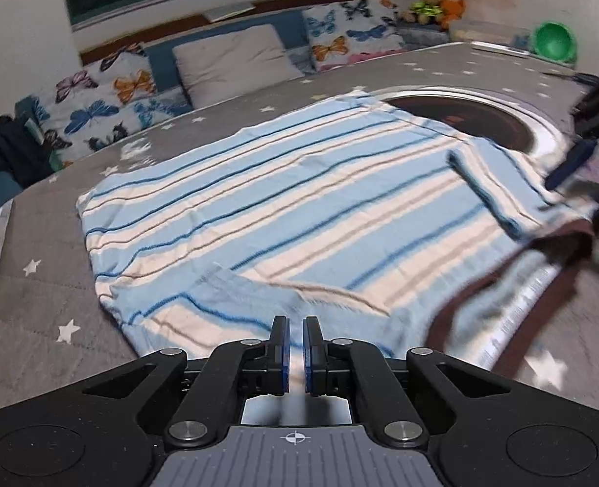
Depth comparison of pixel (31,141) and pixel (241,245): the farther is pixel (31,141).
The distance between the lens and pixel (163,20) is 200.3 centimeters.
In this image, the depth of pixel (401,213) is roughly 27.2 centimeters.
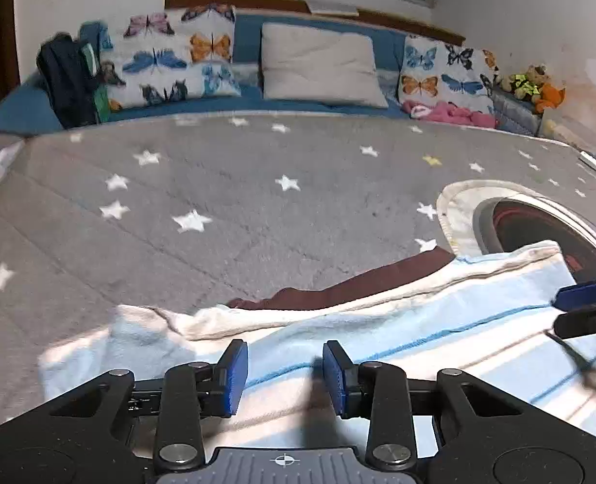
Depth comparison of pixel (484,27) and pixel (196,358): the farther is pixel (484,27).
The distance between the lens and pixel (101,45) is 118.6 centimeters.
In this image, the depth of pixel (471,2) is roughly 196.4 centimeters.
